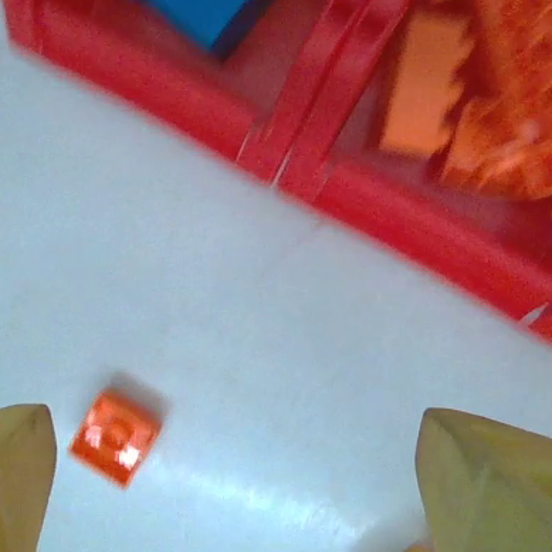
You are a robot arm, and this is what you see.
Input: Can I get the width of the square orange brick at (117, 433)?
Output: 3 centimeters
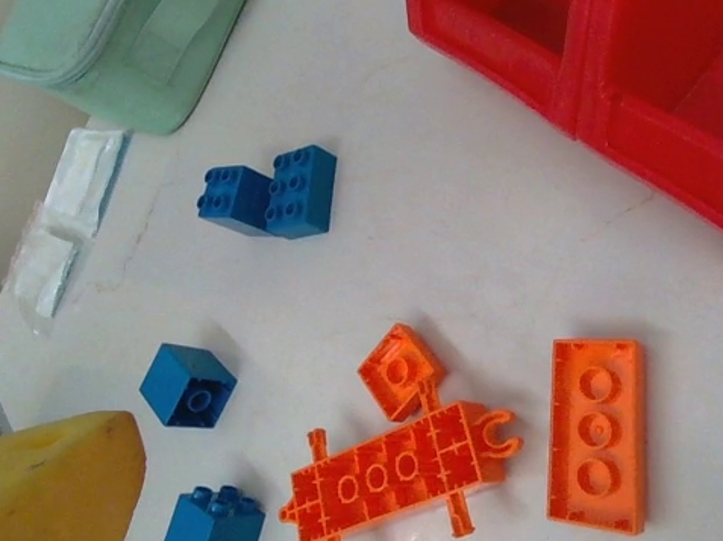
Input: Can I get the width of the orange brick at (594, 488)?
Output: 3 centimeters
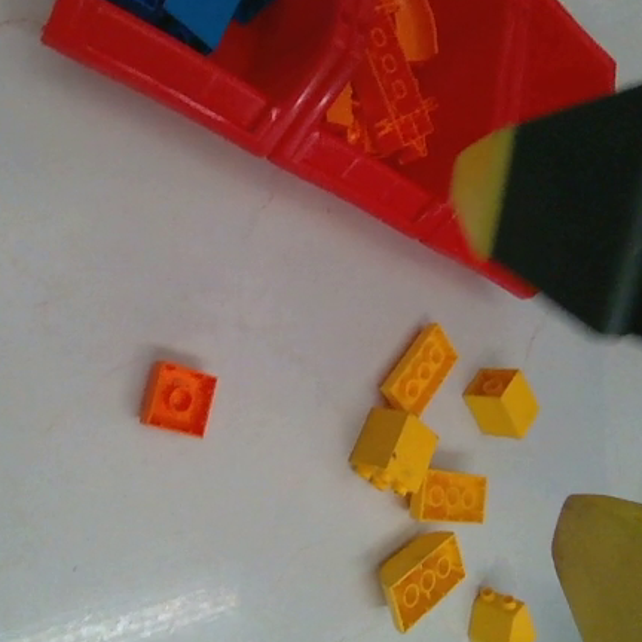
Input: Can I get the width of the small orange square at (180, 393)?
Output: 3 centimeters
